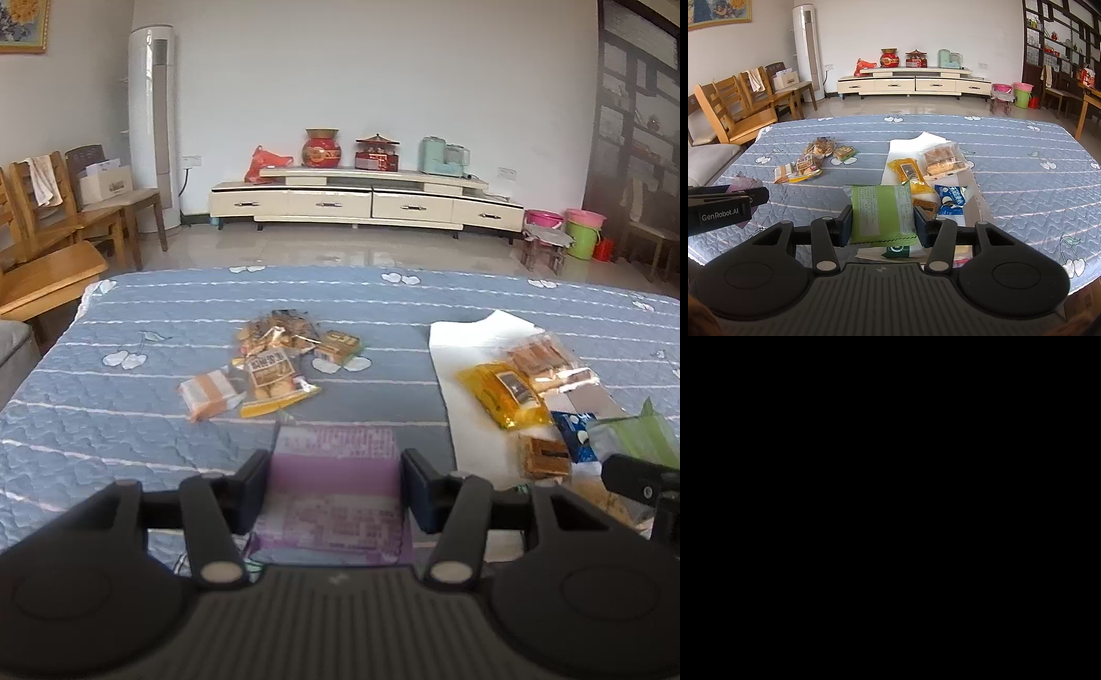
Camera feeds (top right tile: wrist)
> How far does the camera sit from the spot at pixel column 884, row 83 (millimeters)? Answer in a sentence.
The spot at pixel column 884, row 83 appears at a camera distance of 2578 mm.
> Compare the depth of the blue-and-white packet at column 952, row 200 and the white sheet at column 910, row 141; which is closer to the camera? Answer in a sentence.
Of the two, the blue-and-white packet at column 952, row 200 and the white sheet at column 910, row 141, the one nearest the camera is the blue-and-white packet.
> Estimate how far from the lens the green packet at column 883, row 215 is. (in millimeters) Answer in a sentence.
From the viewpoint of this photo, the green packet at column 883, row 215 is 124 mm away.
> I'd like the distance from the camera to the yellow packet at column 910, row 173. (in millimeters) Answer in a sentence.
In this image, the depth of the yellow packet at column 910, row 173 is roughly 341 mm.
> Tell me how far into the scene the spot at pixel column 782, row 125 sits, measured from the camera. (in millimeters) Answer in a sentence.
The spot at pixel column 782, row 125 lies at roughly 753 mm from the camera.
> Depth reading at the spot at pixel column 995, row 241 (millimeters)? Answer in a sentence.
The camera is separated from the spot at pixel column 995, row 241 by 71 mm.
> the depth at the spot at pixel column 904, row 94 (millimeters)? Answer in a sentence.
The estimated depth of the spot at pixel column 904, row 94 from the camera is 2786 mm.
